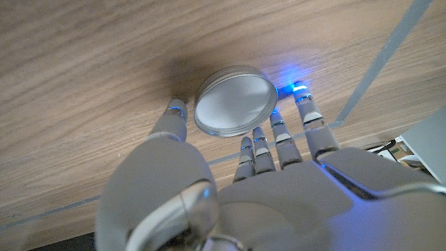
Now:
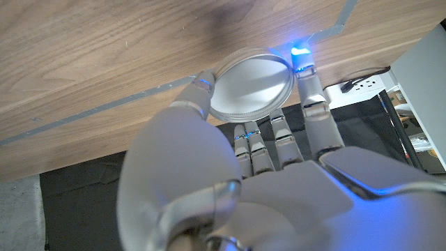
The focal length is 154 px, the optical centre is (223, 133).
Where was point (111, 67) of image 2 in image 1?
[102, 172]
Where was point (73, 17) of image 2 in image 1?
[63, 145]
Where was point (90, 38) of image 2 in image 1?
[80, 156]
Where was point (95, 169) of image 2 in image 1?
[79, 248]
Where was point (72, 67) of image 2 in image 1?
[59, 176]
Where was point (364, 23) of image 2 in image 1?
[363, 117]
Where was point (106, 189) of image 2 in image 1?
out of view
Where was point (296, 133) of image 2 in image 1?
hidden
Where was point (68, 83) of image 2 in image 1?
[54, 187]
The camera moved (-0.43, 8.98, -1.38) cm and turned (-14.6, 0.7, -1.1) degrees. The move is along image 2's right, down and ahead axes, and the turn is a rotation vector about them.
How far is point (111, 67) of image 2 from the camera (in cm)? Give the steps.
In image 1: (102, 172)
Lens distortion: small, but non-square pixels can throw off triangulation
Estimated depth ≈ 25.4 cm
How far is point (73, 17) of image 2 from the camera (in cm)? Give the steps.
In image 1: (63, 145)
Lens distortion: small, but non-square pixels can throw off triangulation
Estimated depth ≈ 18.1 cm
